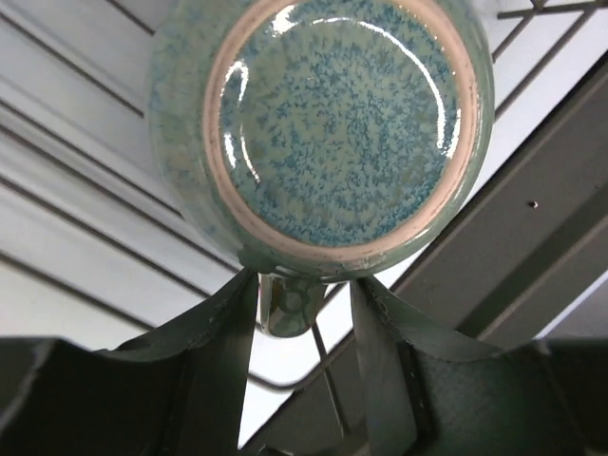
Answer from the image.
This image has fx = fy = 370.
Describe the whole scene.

A glossy green ceramic piece, seen from its underside, is in front of the camera with two dark gripper fingers around a part that sticks out from it. Behind it is a wire rack over a white surface, with a dark grey panel along the right side.

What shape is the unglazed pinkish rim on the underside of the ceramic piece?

It is a round ring.

What lateral offset separates the sage-green mug at (332, 123) from the gripper's fingertips in centimetres?

0.8cm right.

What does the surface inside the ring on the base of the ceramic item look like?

It is covered in fine blue speckles over a grey-green glaze.

What's the depth to the sage-green mug at (332, 123) in centimetres?

Close to 9.0cm.

